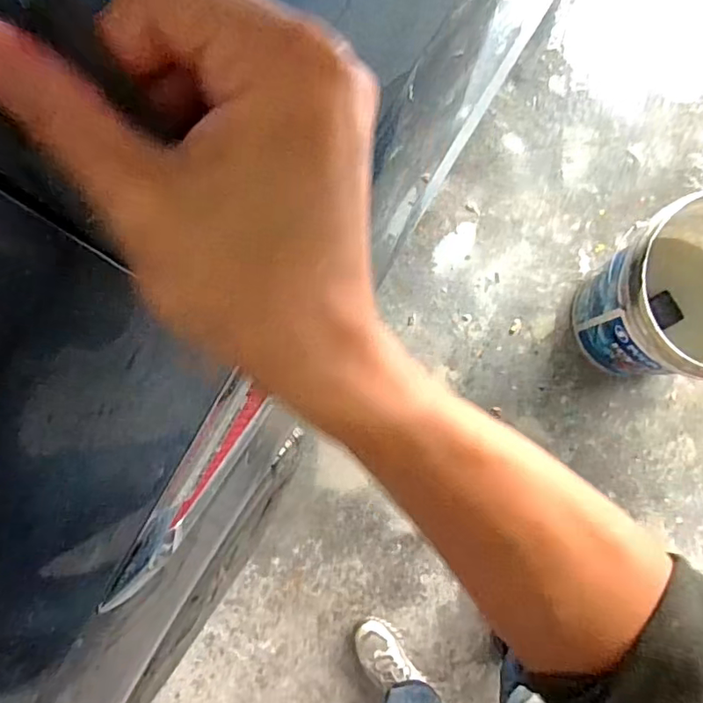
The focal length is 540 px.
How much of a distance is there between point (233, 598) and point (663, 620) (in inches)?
47.46

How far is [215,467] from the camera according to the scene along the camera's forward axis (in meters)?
0.345

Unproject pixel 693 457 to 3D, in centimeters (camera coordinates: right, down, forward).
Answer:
(79.4, 25.3, 120.1)

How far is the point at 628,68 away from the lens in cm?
127.8

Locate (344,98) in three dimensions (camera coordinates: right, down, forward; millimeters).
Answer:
(-1, -59, 136)

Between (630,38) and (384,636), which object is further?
(630,38)

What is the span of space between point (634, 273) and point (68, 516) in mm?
921

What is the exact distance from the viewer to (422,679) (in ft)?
3.582

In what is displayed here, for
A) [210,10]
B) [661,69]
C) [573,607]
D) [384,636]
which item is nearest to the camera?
[210,10]

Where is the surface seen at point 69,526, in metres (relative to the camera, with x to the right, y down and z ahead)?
(-0.122, 0.078, 0.231)

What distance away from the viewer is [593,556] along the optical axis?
19.7 centimetres

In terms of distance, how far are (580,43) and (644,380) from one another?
0.772m

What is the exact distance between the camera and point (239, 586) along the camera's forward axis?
1225 millimetres

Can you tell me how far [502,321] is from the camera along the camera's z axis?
49.06 inches

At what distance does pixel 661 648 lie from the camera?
0.626ft

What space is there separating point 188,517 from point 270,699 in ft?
3.640

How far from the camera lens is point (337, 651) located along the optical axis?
1193 millimetres

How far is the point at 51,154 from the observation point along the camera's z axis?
145 mm

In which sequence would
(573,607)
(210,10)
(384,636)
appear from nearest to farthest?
(210,10)
(573,607)
(384,636)

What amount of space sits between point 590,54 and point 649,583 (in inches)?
54.35

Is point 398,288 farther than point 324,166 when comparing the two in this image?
Yes

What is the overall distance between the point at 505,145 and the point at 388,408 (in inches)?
49.72

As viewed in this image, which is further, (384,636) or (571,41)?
(571,41)
